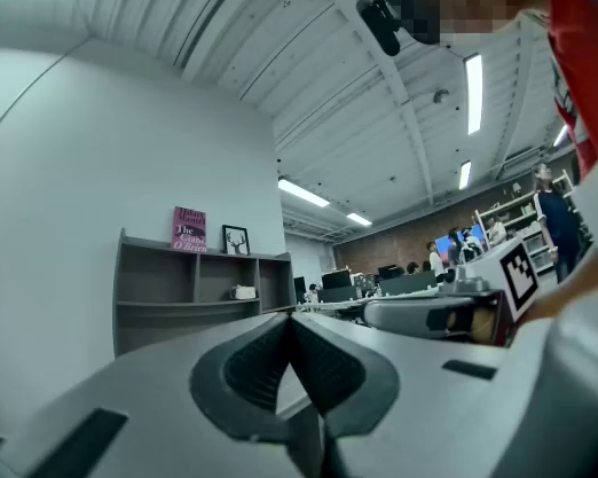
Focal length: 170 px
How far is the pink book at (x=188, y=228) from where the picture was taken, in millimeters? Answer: 712 mm.
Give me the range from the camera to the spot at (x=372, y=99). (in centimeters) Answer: 155 cm.
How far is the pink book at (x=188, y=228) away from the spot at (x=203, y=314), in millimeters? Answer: 407 mm.
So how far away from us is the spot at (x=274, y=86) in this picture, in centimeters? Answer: 134 cm.
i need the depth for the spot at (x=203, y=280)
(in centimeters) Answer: 75 cm.
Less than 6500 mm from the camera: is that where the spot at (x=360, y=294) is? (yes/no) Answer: Yes.
